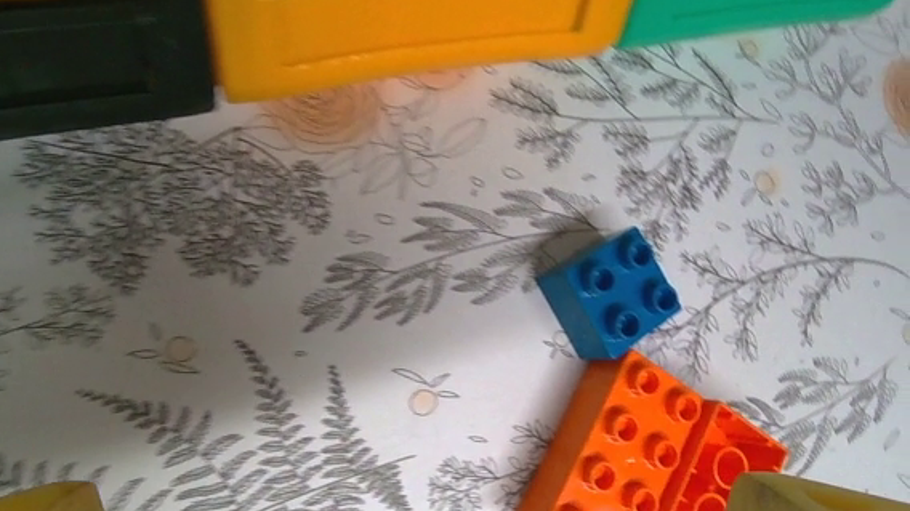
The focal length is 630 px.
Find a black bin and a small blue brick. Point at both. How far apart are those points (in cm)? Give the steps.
Black bin: at (29, 60), depth ~ 13.7 cm
Small blue brick: at (609, 292), depth ~ 18.9 cm
Difference across the image ~ 15.5 cm
Depth difference = 18.9 - 13.7 = 5.2 cm
Distance = sqrt(difference across the image**2 + depth difference**2) = sqrt(15.5**2 + 5.2**2) = 16.3 cm
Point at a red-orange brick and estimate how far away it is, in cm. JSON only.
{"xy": [651, 474], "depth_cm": 19.0}
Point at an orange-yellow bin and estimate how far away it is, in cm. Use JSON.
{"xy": [414, 29], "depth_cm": 16.6}
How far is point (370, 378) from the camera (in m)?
0.19
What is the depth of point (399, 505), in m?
0.19
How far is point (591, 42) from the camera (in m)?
0.19
